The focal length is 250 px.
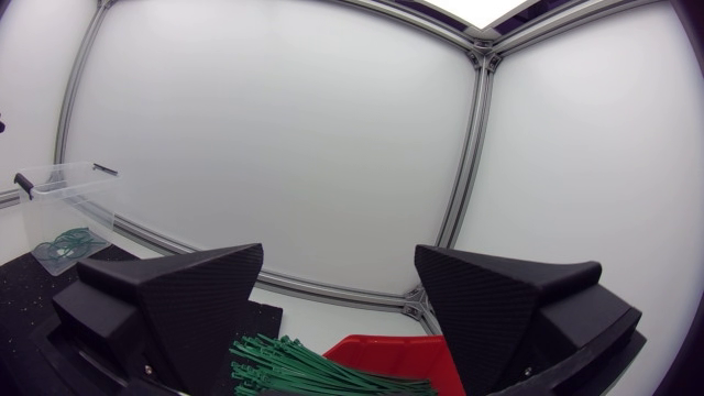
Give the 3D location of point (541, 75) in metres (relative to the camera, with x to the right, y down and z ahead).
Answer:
(0.427, -0.236, 0.367)

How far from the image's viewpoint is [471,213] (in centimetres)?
56.3

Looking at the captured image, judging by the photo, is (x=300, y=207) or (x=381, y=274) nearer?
(x=300, y=207)

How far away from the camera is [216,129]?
1.807 feet

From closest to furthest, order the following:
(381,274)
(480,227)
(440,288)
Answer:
(440,288)
(480,227)
(381,274)

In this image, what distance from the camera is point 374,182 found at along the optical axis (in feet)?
1.979

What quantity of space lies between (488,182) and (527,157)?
0.128m

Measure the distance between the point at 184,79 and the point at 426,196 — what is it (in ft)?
2.334

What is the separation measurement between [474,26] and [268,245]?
2.568 feet

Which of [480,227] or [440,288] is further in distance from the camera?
[480,227]

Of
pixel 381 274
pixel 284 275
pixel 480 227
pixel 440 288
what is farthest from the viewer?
pixel 381 274

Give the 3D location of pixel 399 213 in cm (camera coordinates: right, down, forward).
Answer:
(14.6, 7.2, 61.9)

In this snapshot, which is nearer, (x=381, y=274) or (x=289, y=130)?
(x=289, y=130)

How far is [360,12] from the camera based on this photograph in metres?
0.545

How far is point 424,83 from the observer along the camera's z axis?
585mm

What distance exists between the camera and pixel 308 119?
571 millimetres

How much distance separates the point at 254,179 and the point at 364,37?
0.450 meters

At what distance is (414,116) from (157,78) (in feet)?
2.329

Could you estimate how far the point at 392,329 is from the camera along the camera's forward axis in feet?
1.709

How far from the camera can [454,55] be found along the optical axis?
1.907ft

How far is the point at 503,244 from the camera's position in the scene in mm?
425

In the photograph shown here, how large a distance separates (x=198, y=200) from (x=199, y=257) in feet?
1.965

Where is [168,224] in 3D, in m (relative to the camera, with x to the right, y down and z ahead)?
(-0.473, 0.108, 0.562)
